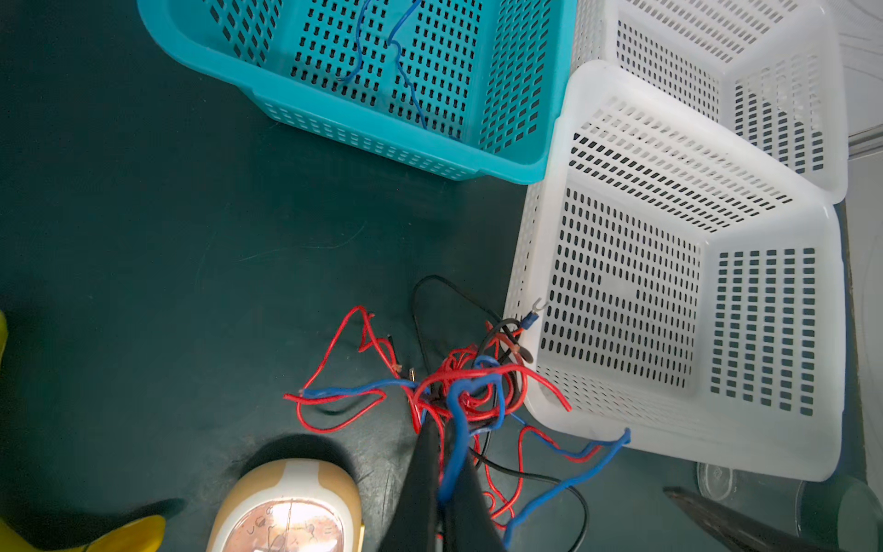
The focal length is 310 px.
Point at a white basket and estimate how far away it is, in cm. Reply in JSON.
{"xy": [679, 250], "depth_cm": 38.9}
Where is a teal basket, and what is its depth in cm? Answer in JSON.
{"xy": [485, 52], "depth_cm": 34.0}
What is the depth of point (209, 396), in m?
0.23
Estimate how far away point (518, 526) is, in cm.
29.0
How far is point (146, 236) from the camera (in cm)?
23.4
